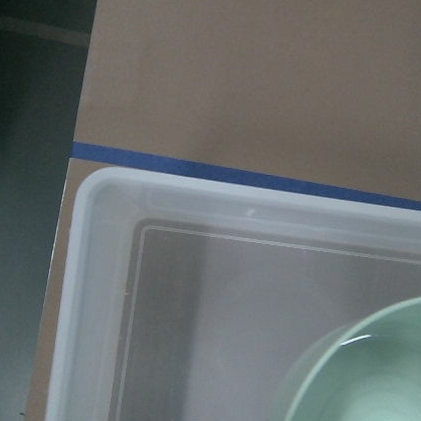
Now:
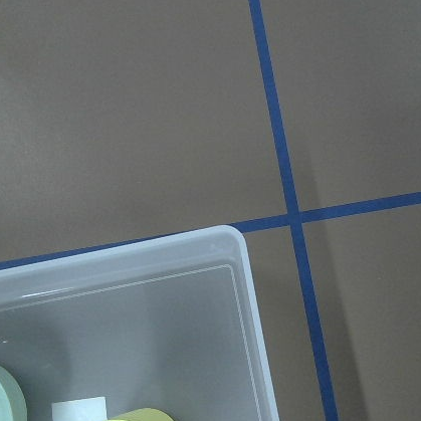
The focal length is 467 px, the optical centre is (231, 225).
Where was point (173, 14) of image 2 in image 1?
out of view
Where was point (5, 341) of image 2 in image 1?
[281, 288]
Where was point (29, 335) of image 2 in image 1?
[315, 291]
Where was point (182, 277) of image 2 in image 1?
out of view
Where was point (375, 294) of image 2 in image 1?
out of view
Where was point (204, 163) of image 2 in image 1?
out of view
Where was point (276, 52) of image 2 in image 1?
out of view
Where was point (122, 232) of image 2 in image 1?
out of view
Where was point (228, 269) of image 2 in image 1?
out of view
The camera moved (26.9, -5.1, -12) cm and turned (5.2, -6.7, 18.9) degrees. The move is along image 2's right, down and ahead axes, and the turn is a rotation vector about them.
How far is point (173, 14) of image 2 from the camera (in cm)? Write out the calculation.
Same point in image 1: out of view, so can't triangulate
Depth by eye ≈ 43.5 cm
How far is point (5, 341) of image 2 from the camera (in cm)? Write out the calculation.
Same point in image 1: (281, 288)
Lens distortion: small
With the camera's turn undone = (281, 288) rotated by (-5.2, 6.7, -18.9) degrees = (363, 303)
Shift in x = 363 - 5 = 358 px
Pixels from centre = 363 - 231 = 132 px
Depth = (focal length × move right - pixels from centre × move ahead) / shift = (467 × 26.9 - 132 × (-12)) / 358 = (12562.3 - (-1584)) / 358 = 14146.3 / 358 = 39.5 cm
